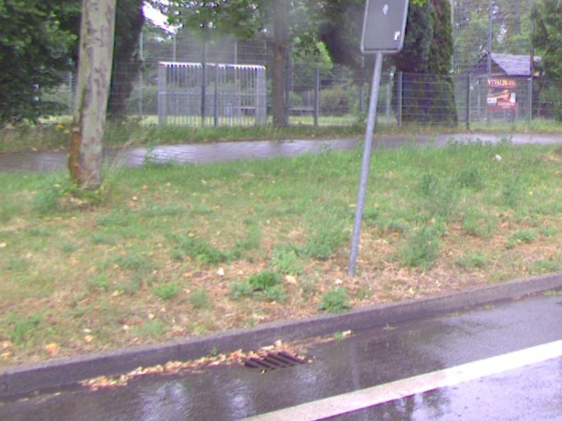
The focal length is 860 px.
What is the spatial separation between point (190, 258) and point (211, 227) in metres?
0.91

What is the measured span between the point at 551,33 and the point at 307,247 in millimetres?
22749

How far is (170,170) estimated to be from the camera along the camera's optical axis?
10.9m

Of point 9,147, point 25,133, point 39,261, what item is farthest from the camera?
point 25,133

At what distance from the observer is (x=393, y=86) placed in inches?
926

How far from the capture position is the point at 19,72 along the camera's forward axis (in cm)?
1619

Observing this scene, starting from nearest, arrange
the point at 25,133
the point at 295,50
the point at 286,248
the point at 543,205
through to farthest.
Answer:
the point at 286,248, the point at 543,205, the point at 25,133, the point at 295,50

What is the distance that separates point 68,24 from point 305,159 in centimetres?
704

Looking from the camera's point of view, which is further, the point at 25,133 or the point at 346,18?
the point at 346,18

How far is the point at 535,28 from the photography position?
28233mm

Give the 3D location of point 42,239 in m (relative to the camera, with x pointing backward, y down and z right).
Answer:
(-7.50, 0.21, -1.86)

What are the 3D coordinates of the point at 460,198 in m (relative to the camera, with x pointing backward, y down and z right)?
(-9.59, -0.11, 2.02)

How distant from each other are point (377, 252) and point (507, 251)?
135cm

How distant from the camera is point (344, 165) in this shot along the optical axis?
11838 mm

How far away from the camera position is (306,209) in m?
8.97

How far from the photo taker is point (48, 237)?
763cm

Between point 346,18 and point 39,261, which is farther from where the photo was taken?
point 346,18

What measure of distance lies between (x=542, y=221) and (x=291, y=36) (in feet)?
43.6

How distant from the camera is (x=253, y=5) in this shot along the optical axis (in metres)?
21.5

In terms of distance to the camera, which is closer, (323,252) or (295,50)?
(323,252)

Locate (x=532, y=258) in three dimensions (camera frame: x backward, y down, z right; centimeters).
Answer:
(-799, 45, 239)

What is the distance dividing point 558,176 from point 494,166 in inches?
41.0

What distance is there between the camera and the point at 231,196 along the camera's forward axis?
947 centimetres
